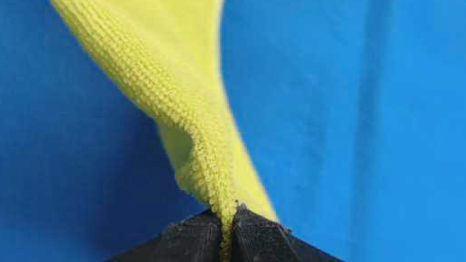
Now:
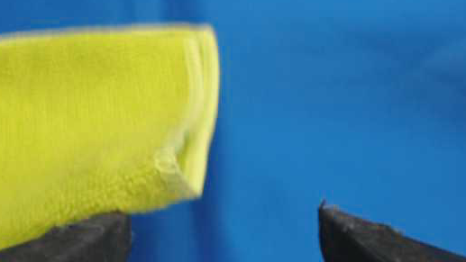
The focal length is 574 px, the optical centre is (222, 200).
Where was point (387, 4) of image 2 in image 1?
out of view
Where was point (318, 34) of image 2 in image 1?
[465, 5]
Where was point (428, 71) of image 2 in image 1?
out of view
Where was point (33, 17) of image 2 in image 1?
out of view
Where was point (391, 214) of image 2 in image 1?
out of view
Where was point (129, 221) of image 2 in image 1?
on the gripper
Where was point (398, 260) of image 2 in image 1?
on the gripper
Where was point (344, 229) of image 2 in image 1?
on the gripper
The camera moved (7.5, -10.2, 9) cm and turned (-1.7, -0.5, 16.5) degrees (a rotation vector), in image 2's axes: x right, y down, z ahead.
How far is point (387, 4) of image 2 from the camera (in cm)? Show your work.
Same point in image 1: out of view, so can't triangulate
Depth by eye ~ 30.6 cm
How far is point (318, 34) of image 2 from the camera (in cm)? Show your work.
Same point in image 1: (465, 5)
Lens distortion: small
With the camera's turn undone = (465, 5) rotated by (1.7, 0.5, -16.5) degrees = (405, -78)
Shift in y = -78 - 34 = -112 px
Pixels from centre = -78 - 200 = -278 px
Depth = (focal length * move down - pixels from centre * move ahead) / shift = (574 * (-10.2) - (-278) * 9) / (-112) = (-5854.8 - (-2502)) / (-112) = -3352.8 / (-112) = 29.9 cm
